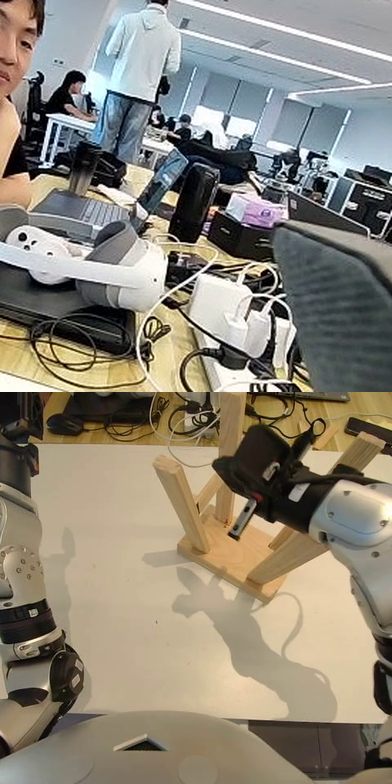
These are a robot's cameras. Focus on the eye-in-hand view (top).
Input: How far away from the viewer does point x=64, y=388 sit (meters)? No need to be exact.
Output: Depth: 0.45 m.
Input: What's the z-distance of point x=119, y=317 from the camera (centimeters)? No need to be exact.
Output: It's about 60 cm away.
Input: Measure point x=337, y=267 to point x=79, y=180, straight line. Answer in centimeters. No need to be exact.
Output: Roughly 129 cm.
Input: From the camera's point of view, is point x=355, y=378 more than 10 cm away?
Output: No.
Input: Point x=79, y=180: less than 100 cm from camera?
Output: No.
